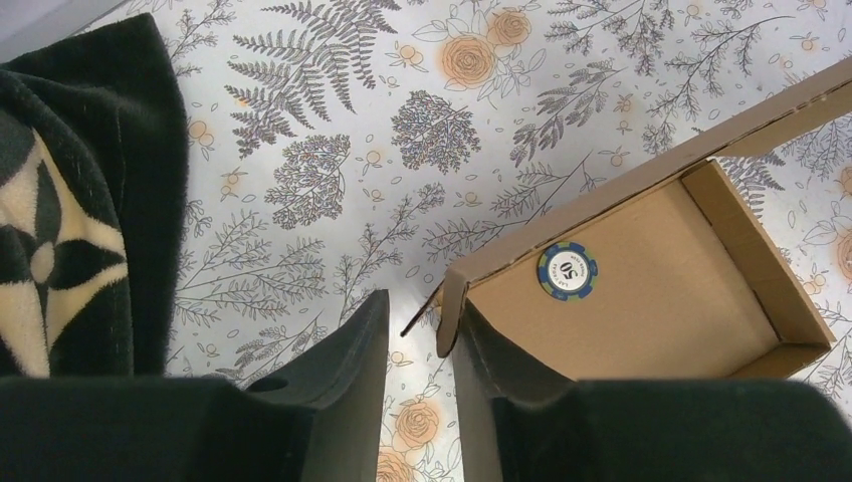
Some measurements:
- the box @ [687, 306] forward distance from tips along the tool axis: 7.1 cm
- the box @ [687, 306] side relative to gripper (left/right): Right
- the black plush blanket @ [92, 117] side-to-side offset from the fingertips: 21.4 cm left
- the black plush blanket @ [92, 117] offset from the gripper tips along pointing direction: 15.7 cm
